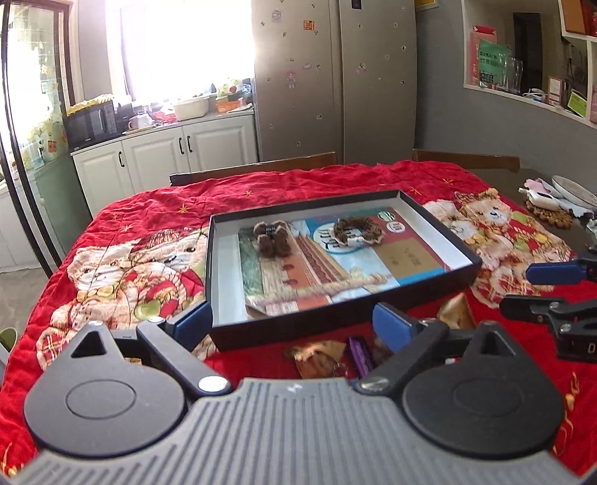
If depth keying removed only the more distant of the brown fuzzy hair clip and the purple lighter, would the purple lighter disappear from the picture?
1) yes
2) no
2
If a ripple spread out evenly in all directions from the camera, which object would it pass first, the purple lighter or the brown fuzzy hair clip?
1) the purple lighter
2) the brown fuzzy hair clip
1
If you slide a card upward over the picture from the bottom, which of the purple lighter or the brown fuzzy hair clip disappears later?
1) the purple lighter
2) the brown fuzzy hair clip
2
